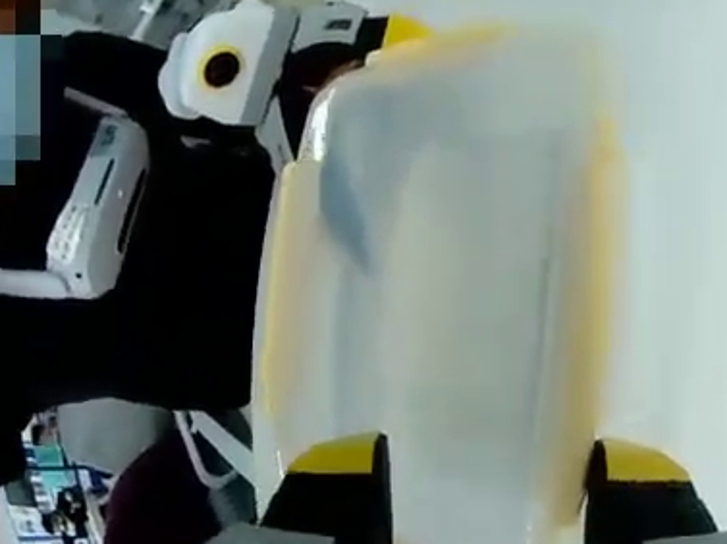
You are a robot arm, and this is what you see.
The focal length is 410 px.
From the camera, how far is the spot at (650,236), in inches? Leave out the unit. 5.7
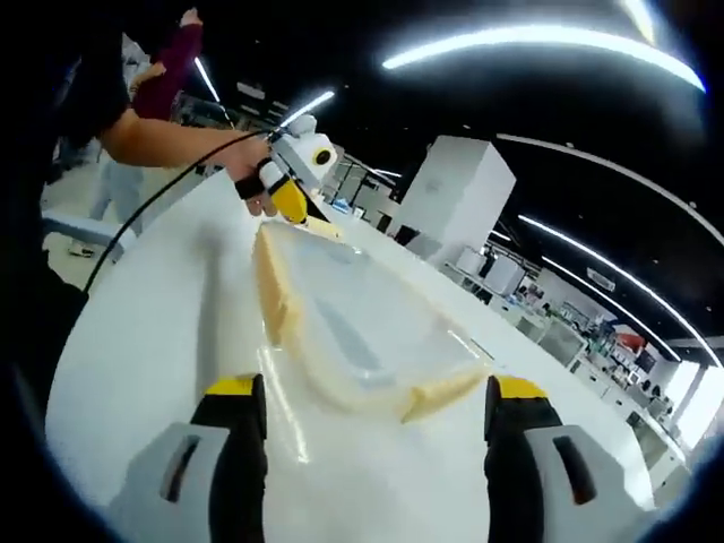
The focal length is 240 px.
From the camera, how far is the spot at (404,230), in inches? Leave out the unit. 120.5
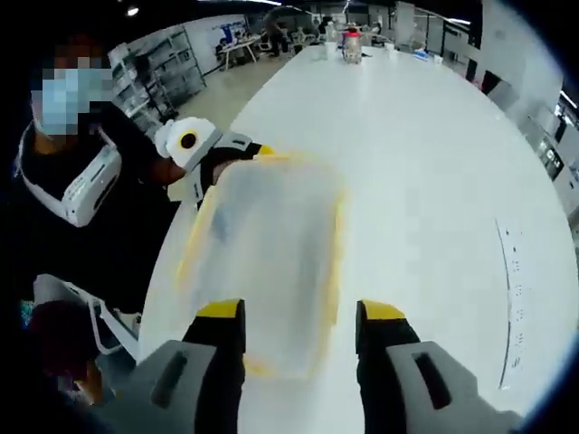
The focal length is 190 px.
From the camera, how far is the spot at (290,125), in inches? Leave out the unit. 15.0
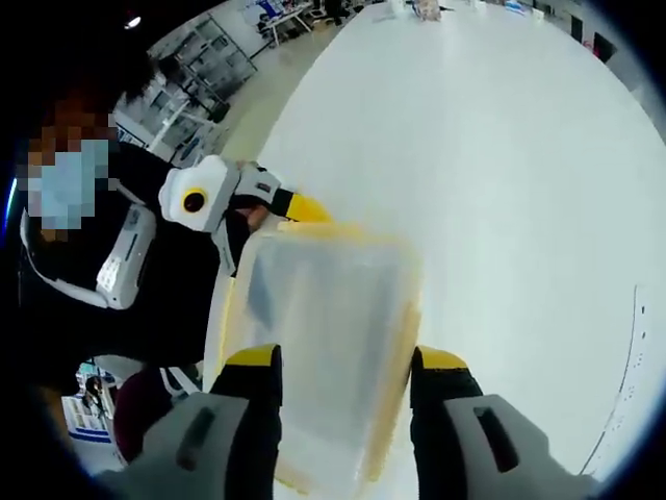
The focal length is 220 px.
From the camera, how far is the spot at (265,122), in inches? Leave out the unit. 76.0
